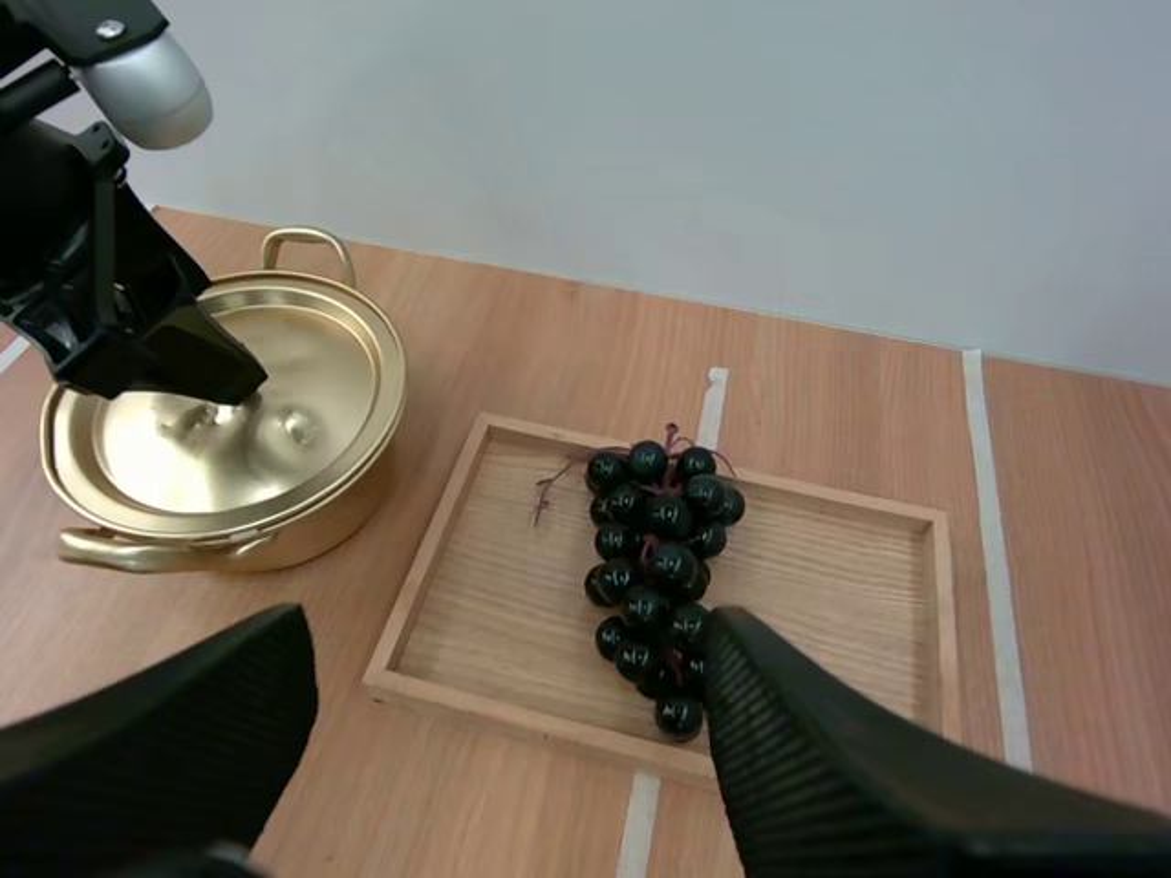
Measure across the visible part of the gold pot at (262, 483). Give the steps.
Actual size ≈ 17.6 cm
Edges: (64, 560), (391, 326)
Apparent size = √((391 - 64)² + (560 - 326)²) = 402 px
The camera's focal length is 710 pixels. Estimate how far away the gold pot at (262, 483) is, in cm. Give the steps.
Depth = focal length × actual size / apparent size = 710 × 17.6 / 402 = 31.1 cm
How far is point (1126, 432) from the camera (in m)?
0.432
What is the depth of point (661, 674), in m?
0.304
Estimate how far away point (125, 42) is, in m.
0.205
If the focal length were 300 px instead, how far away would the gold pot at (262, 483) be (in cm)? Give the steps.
Depth = focal length × actual size / apparent size = 300 × 17.6 / 402 = 13.1 cm
